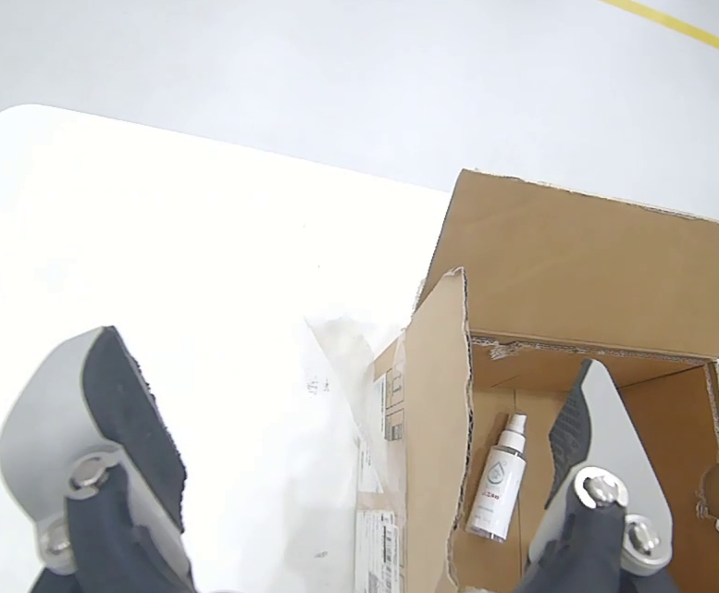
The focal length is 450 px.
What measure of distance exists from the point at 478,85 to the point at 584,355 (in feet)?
4.84

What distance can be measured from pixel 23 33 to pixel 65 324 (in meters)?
1.31

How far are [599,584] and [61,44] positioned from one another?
167.7 cm

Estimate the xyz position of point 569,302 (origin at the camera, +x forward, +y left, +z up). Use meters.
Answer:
(0.346, -0.164, -0.004)

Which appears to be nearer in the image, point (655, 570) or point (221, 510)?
point (655, 570)

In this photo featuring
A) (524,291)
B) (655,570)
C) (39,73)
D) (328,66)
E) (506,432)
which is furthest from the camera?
(328,66)

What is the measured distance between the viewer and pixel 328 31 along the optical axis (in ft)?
5.03

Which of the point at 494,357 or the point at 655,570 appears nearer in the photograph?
the point at 655,570

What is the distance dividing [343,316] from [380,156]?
3.275 feet

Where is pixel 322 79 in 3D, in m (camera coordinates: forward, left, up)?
(1.452, 0.117, 0.683)

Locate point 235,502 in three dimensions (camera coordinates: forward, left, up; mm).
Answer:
(408, 120, -199)

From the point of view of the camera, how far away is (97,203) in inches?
19.17

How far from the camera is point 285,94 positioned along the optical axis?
1.39 metres

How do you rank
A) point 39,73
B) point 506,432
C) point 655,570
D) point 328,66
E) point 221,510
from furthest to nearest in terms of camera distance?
1. point 328,66
2. point 39,73
3. point 506,432
4. point 221,510
5. point 655,570

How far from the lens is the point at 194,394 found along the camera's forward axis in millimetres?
437

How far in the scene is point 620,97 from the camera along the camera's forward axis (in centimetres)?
178.9

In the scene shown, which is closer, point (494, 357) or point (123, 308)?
point (494, 357)

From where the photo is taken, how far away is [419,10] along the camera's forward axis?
5.524 feet

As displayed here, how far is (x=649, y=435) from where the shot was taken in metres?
0.45

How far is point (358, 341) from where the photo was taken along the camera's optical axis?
49.8 cm

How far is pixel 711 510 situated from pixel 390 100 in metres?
1.41

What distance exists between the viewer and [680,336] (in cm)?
38.0

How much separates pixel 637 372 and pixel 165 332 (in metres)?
0.48
